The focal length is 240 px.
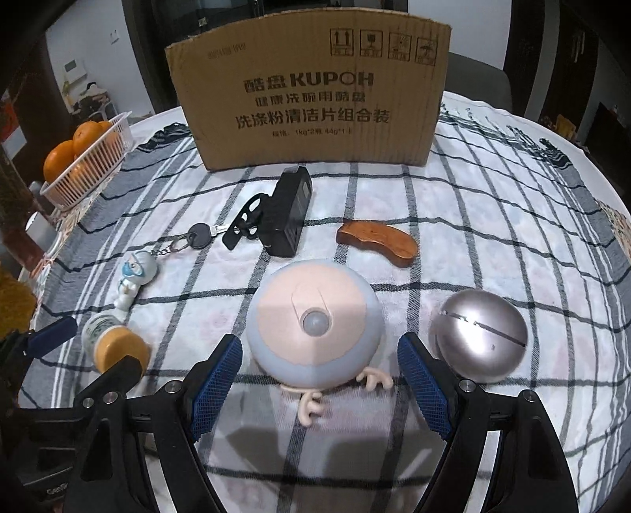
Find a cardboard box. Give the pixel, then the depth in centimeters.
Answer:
[307, 94], 15.8 centimeters

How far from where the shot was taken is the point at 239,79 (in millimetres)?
143

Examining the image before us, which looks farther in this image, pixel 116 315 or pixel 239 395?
pixel 116 315

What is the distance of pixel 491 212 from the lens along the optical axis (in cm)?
17.9

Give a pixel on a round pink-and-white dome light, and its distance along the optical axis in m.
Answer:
(316, 321), 0.107 m

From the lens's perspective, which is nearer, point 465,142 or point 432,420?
point 432,420

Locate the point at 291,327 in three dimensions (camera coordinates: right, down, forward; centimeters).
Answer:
(-1.2, 2.5, 10.7)

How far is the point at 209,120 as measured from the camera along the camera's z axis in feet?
0.57

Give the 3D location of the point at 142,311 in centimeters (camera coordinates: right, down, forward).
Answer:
(-13.6, 3.0, 15.0)

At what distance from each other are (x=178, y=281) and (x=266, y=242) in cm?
7.6

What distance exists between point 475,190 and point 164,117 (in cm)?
66.2

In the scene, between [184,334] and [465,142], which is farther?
[465,142]

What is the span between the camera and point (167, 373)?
12.6cm

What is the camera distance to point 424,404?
0.256 ft

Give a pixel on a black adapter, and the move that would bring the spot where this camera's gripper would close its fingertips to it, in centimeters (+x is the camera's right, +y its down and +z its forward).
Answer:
[285,210], offset (-2.3, -7.6, 2.4)

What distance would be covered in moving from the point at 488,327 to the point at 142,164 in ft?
1.48

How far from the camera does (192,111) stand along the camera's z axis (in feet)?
0.54

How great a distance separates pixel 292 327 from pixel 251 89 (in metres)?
0.18

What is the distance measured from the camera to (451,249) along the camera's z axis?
0.527ft

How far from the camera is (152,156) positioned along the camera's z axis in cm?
28.7
